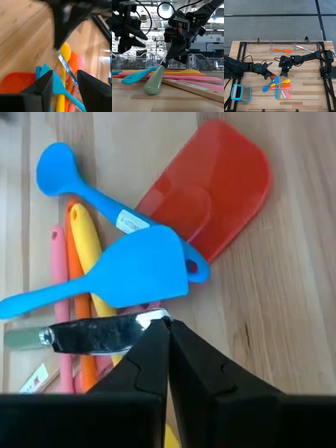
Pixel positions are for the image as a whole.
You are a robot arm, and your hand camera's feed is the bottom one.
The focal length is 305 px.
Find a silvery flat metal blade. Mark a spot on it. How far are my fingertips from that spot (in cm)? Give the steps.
Where the fingertips would meet: pixel (167, 333), depth ≈ 10.9 cm
Silvery flat metal blade: pixel (96, 334), depth ≈ 14.8 cm
Forward = object depth - fingertip depth = 14.8 - 10.9 = 3.9 cm
Right of the fingertips ≈ -3.1 cm
Down from the fingertips ≈ 0.8 cm
Total distance = √(forward² + right² + down²) = √(3.9² + (-3.1)² + 0.8²) = 5.0 cm
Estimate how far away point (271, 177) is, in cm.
15.0
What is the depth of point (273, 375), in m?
0.138
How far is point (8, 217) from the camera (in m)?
0.312
